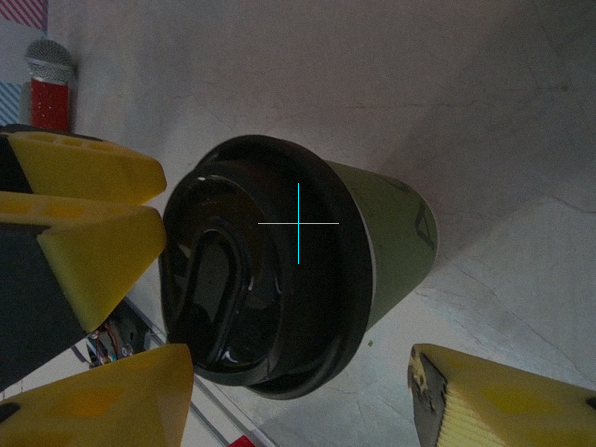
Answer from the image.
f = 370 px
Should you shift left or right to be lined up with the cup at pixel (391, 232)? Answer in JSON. {"value": "right"}
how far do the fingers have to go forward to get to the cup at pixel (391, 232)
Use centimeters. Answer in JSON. {"value_cm": 4.8}
